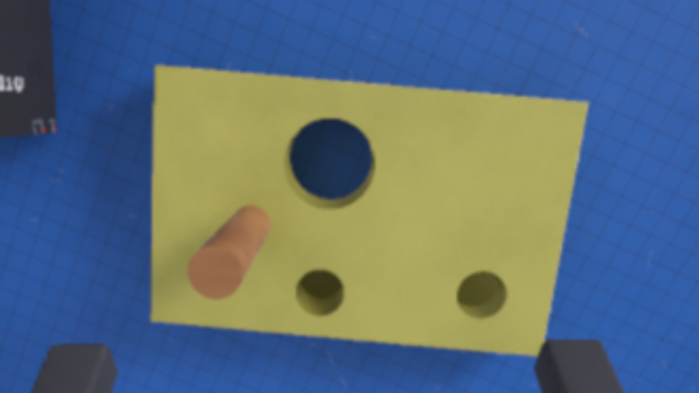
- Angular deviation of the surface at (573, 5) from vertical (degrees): 90 deg
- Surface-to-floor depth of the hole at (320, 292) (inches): 0.8 inches
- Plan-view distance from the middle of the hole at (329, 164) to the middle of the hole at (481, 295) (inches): 2.6 inches
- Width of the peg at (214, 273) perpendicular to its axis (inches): 0.5 inches
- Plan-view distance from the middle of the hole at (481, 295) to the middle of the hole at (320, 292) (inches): 2.1 inches
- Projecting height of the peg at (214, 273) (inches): 2.3 inches
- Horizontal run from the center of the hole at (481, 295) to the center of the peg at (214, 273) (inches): 3.1 inches
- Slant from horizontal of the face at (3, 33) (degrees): 90 deg
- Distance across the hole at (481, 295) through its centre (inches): 0.6 inches
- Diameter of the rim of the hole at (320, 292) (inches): 0.6 inches
